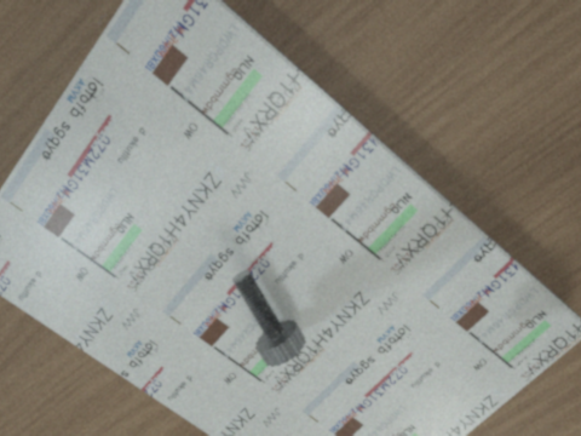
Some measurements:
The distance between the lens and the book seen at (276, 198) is 18.4 cm.
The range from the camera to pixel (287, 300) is 19.8 cm.
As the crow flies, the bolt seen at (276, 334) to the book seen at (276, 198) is 5.4 cm.
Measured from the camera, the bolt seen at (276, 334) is 18.9 cm away.
